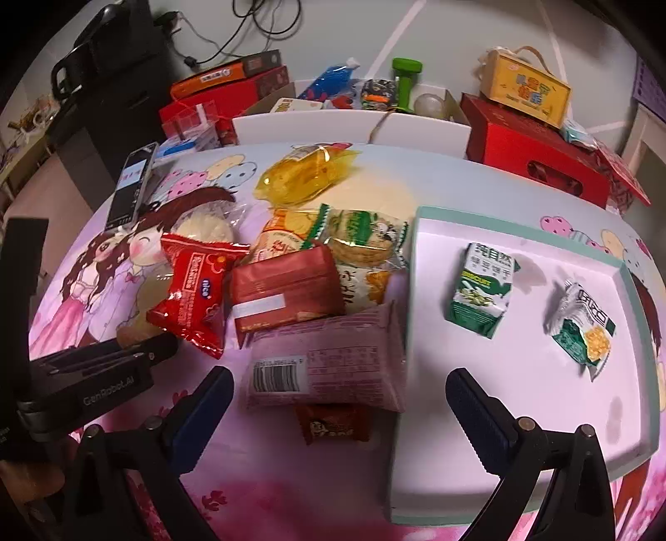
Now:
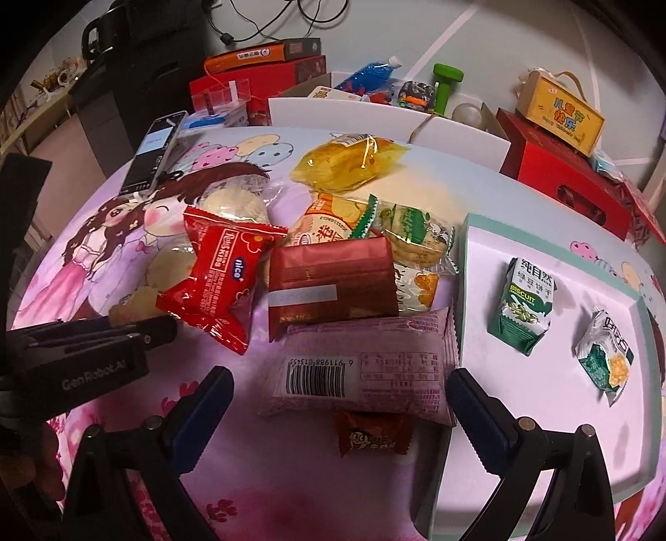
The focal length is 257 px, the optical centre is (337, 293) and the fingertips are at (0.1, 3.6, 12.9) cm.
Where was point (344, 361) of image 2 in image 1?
[296, 360]
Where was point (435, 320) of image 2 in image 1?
[376, 315]
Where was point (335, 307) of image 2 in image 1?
[285, 313]
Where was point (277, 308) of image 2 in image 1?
[239, 319]
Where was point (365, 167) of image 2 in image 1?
[318, 177]
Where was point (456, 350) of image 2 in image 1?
[401, 341]
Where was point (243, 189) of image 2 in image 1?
[207, 216]
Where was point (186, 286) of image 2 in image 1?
[165, 306]
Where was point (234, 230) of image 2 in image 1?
[201, 253]
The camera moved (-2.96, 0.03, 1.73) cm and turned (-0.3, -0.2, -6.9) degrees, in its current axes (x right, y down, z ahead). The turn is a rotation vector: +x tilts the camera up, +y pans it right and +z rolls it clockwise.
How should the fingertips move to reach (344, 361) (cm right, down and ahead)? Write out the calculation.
Same point in image 1: (296, 360)
Lens distortion: small
With the camera's turn undone = (296, 360) rotated by (0.3, 0.2, 6.9) degrees = (289, 353)
Shift in x = 289 - 344 = -55 px
Pixels from centre = 289 - 337 = -48 px
Depth = (focal length × move right - pixels from centre × move ahead) / shift = (257 × (-2.96) - (-48) × 1.73) / (-55) = (-760.72 - (-83.04)) / (-55) = -677.68 / (-55) = 12.3 cm
Right of the camera = (x - centre x) × depth / focal length = (344 - 337) × 12.3 / 257 = 0.3 cm
Down from the camera = (y - centre y) × depth / focal length = (361 - 293) × 12.3 / 257 = 3.3 cm
Offset = (right, down, depth) - fingertips = (0.3, 3.3, 12.3) - (0.1, 3.6, 12.9) = (0.2, -0.3, -0.6) cm
Would the fingertips close on that exact spot? yes
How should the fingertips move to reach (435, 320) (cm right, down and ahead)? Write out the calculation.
Same point in image 1: (376, 315)
Lens distortion: too large to triangulate
Depth by eye ≈ 12.2 cm
Right of the camera ≈ 4.9 cm
Down from the camera ≈ 1.3 cm
Offset = (right, down, depth) - fingertips = (4.9, 1.3, 12.2) - (0.1, 3.6, 12.9) = (4.8, -2.3, -0.7) cm
Would the fingertips close on that exact spot? no
